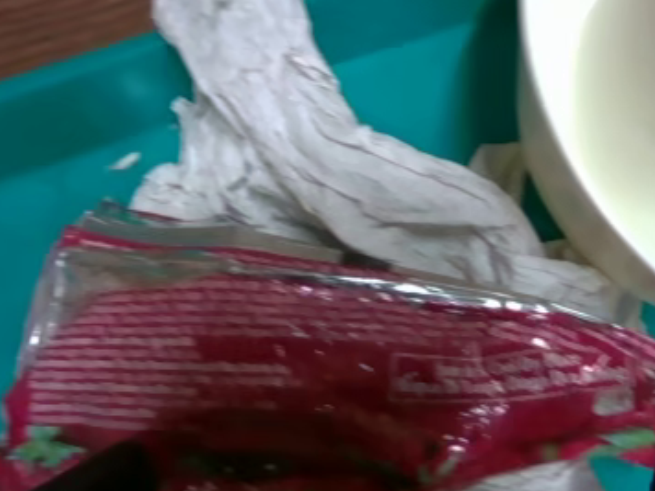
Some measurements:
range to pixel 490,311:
3.8 inches
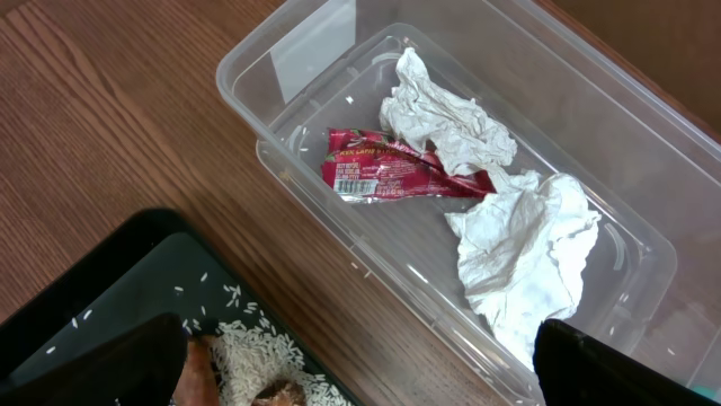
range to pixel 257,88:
9.6 inches
